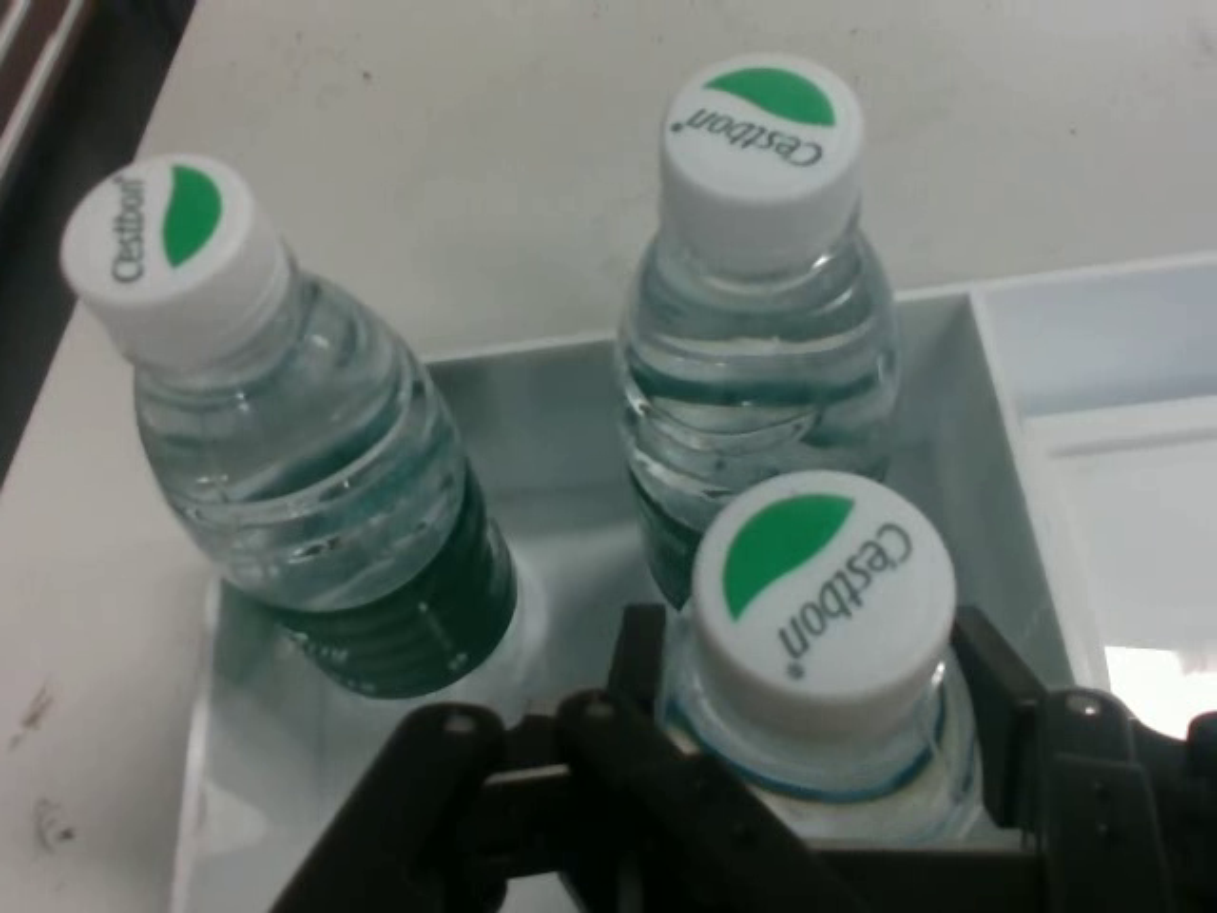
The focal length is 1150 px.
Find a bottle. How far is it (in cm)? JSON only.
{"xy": [757, 371], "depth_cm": 21.1}
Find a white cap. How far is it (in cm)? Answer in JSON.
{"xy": [172, 252], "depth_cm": 18.0}
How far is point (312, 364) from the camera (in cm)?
20.8
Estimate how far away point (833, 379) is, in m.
0.215
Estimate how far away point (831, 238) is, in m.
0.187
